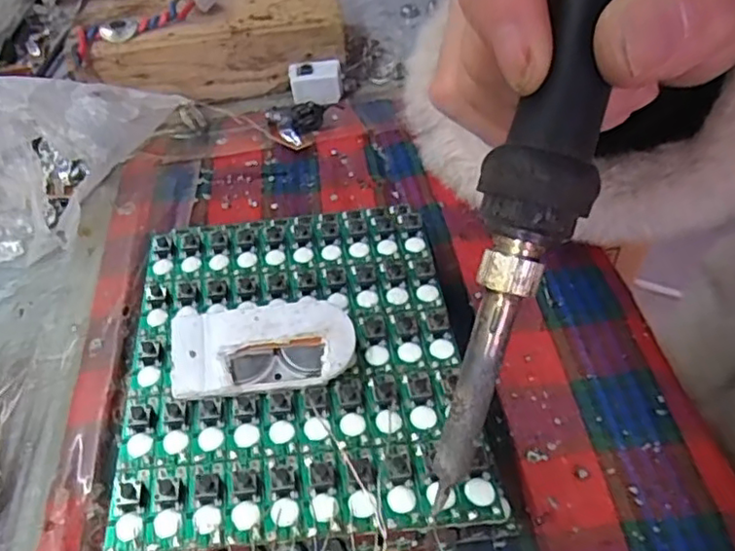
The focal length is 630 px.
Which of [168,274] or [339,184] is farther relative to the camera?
[339,184]

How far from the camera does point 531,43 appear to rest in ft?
0.409

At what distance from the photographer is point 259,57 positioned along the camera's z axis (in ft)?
1.072

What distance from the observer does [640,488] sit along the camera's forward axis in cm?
18.5

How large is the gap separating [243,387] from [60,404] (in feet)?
0.268

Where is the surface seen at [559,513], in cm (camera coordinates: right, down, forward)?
(5.3, 6.7, 18.1)

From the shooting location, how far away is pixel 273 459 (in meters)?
0.161

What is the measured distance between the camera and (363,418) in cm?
17.0

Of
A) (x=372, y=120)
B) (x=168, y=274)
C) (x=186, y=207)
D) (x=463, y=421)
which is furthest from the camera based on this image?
(x=372, y=120)

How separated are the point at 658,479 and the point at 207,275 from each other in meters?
0.149

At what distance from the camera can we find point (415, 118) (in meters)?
0.247

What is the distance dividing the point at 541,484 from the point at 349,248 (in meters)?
0.094

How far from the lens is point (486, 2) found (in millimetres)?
125

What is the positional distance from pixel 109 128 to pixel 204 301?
4.33 inches

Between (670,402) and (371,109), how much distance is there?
0.649 feet

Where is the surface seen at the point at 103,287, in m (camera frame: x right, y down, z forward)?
(-0.103, 0.005, 0.239)

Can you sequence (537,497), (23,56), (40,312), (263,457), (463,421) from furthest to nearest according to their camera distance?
(23,56) > (40,312) > (537,497) > (263,457) > (463,421)

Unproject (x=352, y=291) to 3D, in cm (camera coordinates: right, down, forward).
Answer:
(-0.5, 0.5, 20.1)

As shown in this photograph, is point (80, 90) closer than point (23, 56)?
Yes

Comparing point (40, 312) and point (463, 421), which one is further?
point (40, 312)

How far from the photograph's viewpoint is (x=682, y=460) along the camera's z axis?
19.1 centimetres

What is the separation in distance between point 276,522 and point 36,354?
0.424ft

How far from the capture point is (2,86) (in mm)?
248
